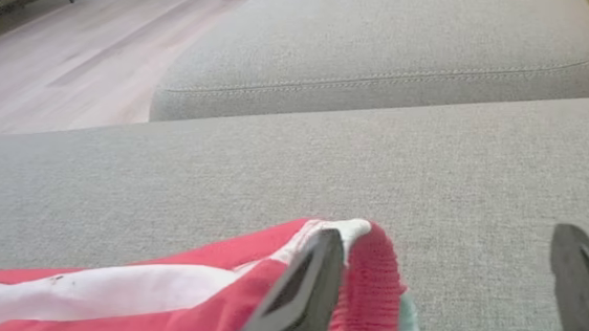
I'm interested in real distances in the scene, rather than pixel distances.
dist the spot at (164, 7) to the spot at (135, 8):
18 centimeters.
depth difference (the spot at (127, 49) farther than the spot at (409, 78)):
163 centimeters.
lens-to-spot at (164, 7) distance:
270 centimeters.
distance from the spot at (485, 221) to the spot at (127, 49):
210 centimeters.
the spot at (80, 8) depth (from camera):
301 centimeters.
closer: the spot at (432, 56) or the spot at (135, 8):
The spot at (432, 56).
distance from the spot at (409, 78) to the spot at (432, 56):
4 centimeters.
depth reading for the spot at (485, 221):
23 centimeters.
